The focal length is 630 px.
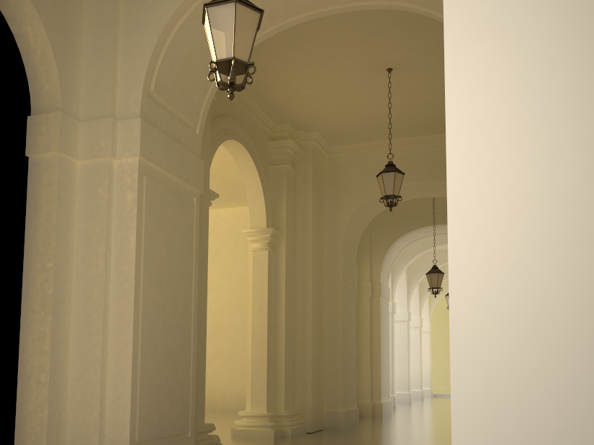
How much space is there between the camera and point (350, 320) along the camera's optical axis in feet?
49.7

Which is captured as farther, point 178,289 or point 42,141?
point 178,289

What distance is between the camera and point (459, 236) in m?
1.10

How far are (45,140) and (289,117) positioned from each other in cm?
739

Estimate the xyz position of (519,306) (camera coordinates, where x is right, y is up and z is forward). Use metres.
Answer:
(0.37, -0.14, 1.04)

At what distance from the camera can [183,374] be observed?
7.32 m

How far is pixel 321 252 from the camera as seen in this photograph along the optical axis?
48.2ft

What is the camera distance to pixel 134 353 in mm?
6393

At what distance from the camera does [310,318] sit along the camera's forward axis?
1363 cm

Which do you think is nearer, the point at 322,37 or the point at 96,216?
the point at 96,216

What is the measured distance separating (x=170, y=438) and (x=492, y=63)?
21.8 feet

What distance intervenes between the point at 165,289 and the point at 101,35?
9.39ft

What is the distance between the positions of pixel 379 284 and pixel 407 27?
9.93 meters

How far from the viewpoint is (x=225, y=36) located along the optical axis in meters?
4.75

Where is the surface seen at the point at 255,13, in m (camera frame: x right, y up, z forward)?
(-0.30, 1.51, 4.84)

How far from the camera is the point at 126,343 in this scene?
6406 mm

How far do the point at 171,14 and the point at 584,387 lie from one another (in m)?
6.84

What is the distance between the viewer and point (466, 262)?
108cm

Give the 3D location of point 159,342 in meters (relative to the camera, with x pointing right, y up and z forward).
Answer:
(-1.53, -1.33, 6.88)

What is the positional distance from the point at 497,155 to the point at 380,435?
1260 centimetres

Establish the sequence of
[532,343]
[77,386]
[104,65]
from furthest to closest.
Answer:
[104,65] → [77,386] → [532,343]

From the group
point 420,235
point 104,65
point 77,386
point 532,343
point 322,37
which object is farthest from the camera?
point 420,235

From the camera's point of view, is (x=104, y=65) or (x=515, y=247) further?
(x=104, y=65)
